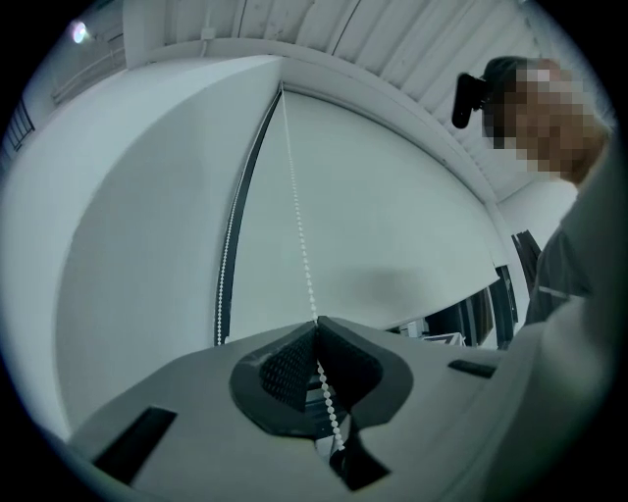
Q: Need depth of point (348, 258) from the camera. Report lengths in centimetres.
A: 30.0 centimetres
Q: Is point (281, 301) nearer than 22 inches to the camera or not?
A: Yes
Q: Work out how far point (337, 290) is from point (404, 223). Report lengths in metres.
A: 0.332 metres
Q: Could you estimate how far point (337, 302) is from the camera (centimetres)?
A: 25.6 centimetres
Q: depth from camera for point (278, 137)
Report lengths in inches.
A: 15.6 inches
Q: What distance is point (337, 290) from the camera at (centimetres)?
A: 26.5 centimetres
